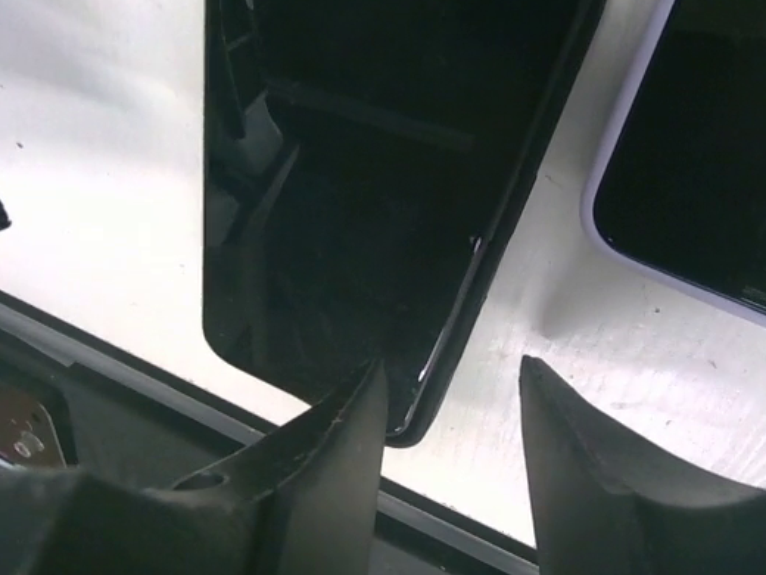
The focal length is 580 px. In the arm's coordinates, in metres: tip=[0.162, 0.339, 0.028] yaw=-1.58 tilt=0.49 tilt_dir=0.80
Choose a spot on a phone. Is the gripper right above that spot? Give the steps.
Phone: pixel (759, 179)
Spot straight below the gripper: (462, 353)
Gap right in the picture ≈ 0.059 m
Gap up in the picture ≈ 0.057 m
Picture right, in the arm's axes = (cos(yaw), sin(yaw)) = (cos(-1.58), sin(-1.58)) = (-0.009, -1.000)
Picture up, in the arm's axes = (-sin(yaw), cos(yaw)) = (1.000, -0.009)
Move = gap right * picture right + gap up * picture up = 0.059 * (-0.009, -1.000) + 0.057 * (1.000, -0.009) = (0.056, -0.060) m
Goal = tip + move = (0.162, 0.339) + (0.056, -0.060) = (0.218, 0.279) m
Distance to move = sqrt(0.056^2 + (-0.060)^2) = 0.082 m
Lined up (within 0.02 m)? 0.082 >= 0.02, so no
